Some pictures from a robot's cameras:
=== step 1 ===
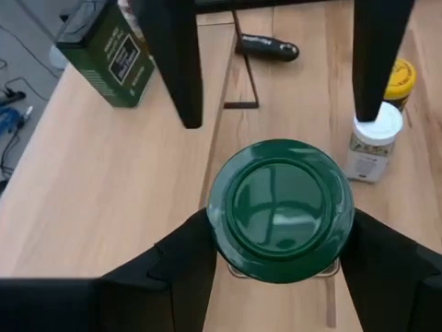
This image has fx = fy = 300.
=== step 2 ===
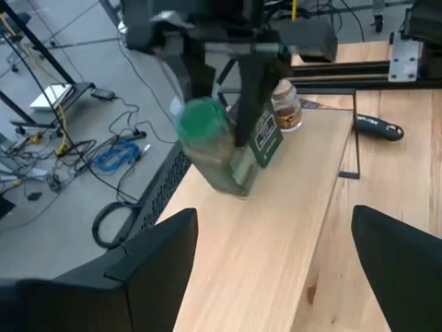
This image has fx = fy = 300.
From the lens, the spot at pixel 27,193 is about 227 centimeters away.
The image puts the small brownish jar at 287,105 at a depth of 37 centimeters.
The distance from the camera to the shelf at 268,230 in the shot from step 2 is 31 centimeters.
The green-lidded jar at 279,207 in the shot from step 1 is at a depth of 9 centimeters.
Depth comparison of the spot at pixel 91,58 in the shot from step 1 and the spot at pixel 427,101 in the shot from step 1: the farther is the spot at pixel 427,101 in the shot from step 1.
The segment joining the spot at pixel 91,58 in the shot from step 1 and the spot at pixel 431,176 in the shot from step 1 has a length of 39 centimeters.
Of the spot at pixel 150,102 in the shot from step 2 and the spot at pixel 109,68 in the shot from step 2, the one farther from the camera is the spot at pixel 109,68 in the shot from step 2.
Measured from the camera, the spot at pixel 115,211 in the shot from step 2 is 179 centimeters away.
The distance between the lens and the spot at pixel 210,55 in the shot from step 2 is 29 centimeters.
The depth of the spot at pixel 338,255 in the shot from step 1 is 8 centimeters.
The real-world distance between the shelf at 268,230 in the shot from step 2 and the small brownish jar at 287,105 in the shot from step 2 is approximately 16 centimeters.
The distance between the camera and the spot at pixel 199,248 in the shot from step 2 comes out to 33 centimeters.
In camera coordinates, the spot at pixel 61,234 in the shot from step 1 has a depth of 26 centimeters.
